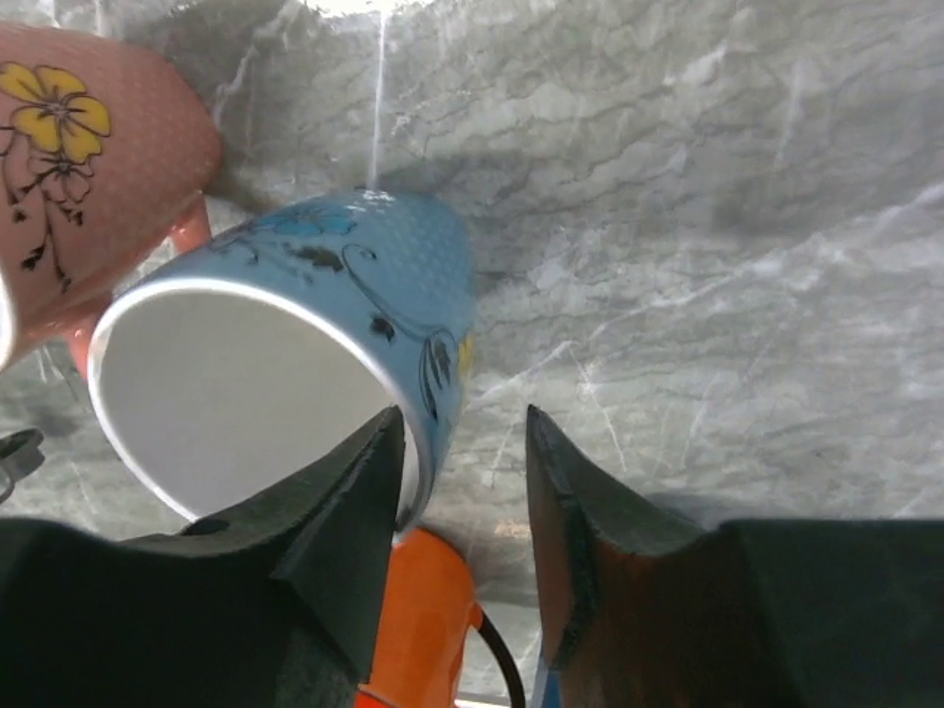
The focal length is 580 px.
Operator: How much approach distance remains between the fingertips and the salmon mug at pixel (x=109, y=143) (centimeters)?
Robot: 5.0cm
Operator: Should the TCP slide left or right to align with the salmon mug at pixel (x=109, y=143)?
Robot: Left
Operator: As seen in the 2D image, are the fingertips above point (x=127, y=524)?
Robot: Yes
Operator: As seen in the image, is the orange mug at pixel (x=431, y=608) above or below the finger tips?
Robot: Below
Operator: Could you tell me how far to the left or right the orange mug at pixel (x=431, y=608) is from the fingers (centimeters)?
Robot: 1.8cm to the left
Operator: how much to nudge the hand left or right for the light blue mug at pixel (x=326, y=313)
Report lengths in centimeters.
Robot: 2.5cm to the left
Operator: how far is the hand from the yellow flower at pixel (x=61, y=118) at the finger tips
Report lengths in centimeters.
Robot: 11.8cm
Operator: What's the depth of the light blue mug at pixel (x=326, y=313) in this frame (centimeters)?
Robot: 11.2cm
